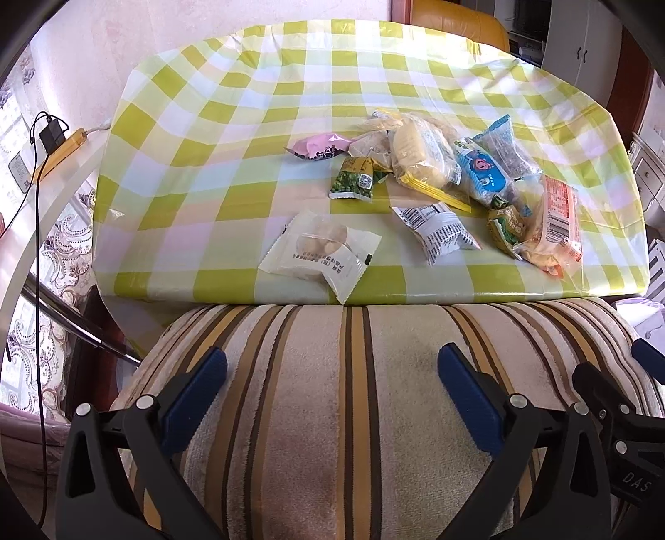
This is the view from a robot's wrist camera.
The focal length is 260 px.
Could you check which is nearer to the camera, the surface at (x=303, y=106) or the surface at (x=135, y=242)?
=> the surface at (x=135, y=242)
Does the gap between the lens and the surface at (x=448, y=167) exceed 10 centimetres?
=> yes
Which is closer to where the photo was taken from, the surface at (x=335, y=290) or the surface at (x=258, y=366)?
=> the surface at (x=258, y=366)
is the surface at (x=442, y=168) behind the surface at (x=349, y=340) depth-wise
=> yes
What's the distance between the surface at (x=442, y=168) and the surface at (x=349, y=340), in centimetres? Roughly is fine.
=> roughly 16 centimetres
